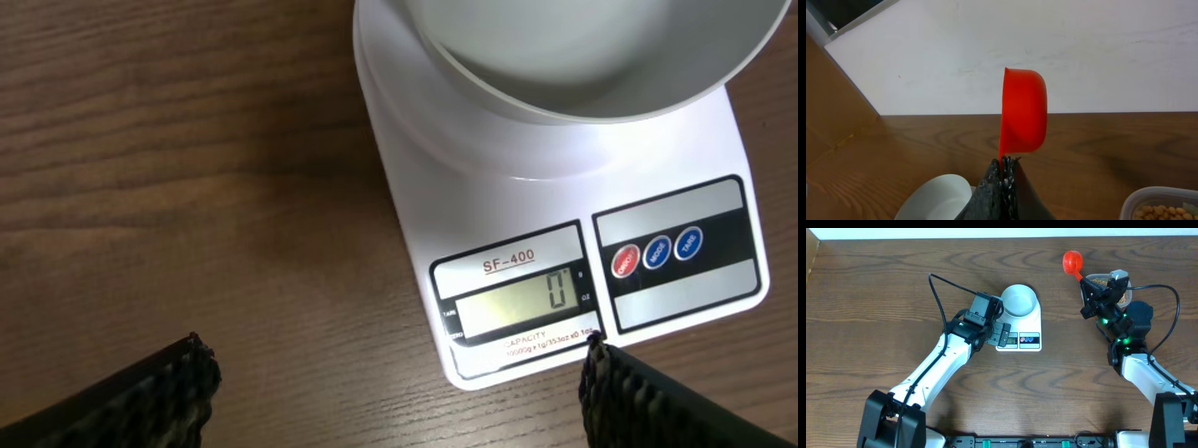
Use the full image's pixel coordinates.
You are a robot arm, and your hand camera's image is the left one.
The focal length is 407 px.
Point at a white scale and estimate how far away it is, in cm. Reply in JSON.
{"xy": [412, 187], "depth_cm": 17.0}
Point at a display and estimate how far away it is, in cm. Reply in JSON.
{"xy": [518, 299], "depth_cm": 17.4}
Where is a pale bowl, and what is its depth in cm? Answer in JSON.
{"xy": [599, 63], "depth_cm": 15.9}
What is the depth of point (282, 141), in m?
0.19
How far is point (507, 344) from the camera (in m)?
0.17
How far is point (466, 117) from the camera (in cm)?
15.6
